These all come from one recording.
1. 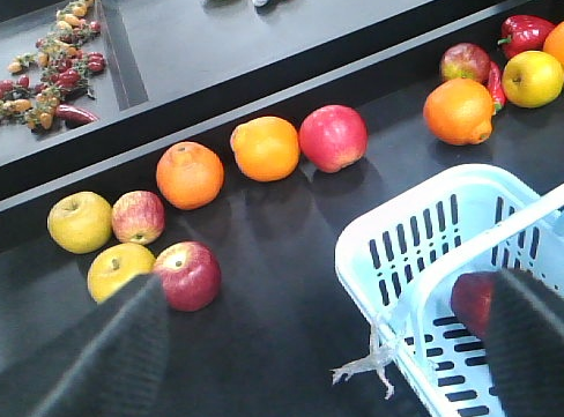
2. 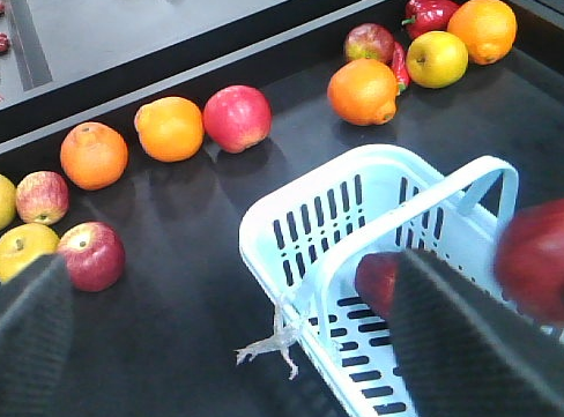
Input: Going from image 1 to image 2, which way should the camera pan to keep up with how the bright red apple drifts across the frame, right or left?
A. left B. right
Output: A.
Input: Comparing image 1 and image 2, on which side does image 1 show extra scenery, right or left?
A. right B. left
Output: B.
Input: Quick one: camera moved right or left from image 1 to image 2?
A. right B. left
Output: A.
